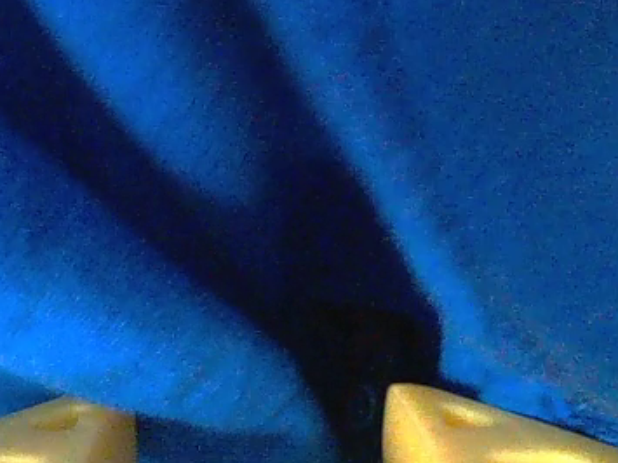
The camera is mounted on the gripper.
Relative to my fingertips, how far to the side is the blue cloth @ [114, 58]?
0.5 inches to the left
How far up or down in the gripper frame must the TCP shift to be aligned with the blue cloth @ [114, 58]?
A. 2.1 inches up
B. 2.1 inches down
A
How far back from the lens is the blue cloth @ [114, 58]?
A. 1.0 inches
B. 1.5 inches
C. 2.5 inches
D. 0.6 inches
C
